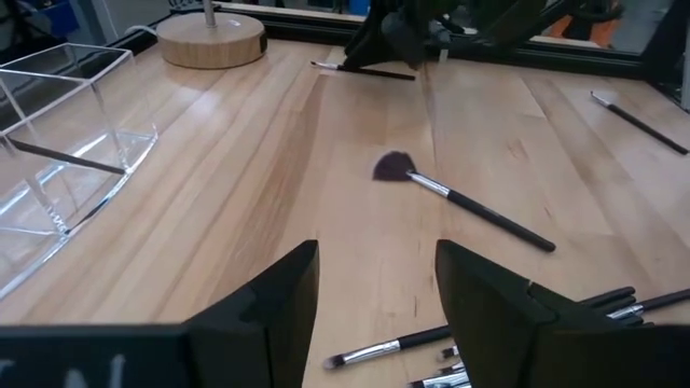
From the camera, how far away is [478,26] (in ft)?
1.098

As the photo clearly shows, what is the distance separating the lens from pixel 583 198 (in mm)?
292

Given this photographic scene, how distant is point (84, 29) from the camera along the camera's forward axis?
2.202m

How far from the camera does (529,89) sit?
45.9 centimetres

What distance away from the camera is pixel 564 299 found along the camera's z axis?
6.7 centimetres

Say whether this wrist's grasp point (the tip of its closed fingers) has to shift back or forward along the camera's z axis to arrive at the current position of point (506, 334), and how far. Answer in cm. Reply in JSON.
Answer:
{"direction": "back", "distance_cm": 4.2}

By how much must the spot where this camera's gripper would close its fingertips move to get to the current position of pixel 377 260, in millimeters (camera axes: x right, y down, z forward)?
(9, 22, 118)

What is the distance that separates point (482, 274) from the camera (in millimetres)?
79

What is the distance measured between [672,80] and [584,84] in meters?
0.121

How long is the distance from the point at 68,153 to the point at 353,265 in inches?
10.03

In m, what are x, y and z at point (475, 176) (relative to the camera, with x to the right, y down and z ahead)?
(0.112, -0.018, 0.305)

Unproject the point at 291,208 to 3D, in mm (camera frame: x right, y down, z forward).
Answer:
(-42, 8, 259)

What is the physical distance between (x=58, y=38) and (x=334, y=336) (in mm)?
3194

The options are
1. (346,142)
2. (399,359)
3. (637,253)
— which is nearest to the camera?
(399,359)

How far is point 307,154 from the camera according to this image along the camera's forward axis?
12.26 inches

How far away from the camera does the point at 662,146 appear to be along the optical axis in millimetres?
371

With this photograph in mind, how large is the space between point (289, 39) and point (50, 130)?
1.122ft

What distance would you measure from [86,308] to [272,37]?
0.467 meters

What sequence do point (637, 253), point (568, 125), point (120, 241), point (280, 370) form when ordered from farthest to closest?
point (568, 125) > point (637, 253) > point (120, 241) > point (280, 370)

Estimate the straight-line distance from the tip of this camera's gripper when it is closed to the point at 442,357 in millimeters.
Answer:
106

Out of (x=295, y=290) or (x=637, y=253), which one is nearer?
(x=295, y=290)

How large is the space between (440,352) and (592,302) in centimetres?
10.4

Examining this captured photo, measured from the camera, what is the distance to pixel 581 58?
20.22 inches

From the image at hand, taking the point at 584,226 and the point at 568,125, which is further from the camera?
the point at 568,125

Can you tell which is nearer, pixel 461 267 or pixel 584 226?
pixel 461 267

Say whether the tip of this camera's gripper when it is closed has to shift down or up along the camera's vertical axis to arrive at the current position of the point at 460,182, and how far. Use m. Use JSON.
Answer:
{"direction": "up", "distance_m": 0.031}

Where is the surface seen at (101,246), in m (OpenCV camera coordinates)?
(-0.157, 0.031, 0.221)
